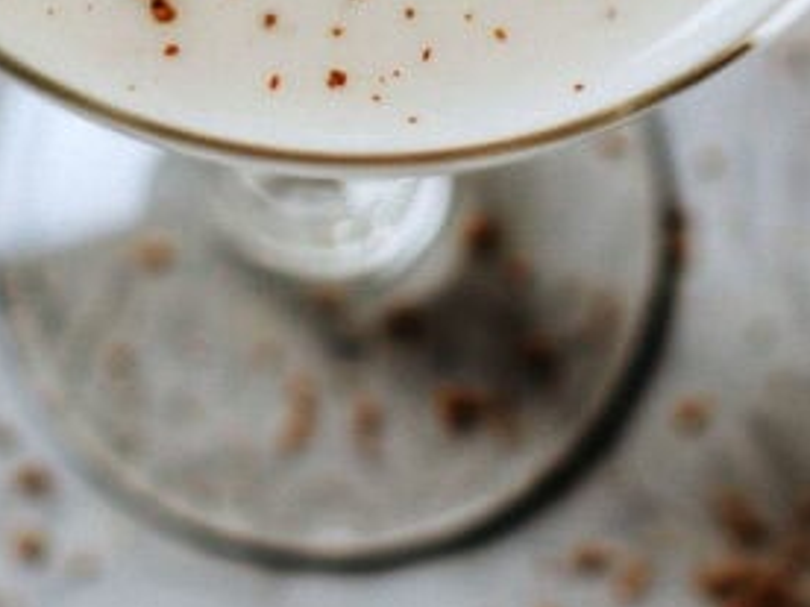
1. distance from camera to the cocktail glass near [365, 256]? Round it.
The cocktail glass near [365, 256] sits about 36 centimeters away.
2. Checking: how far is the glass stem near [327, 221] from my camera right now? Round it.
Looks like 35 centimeters.
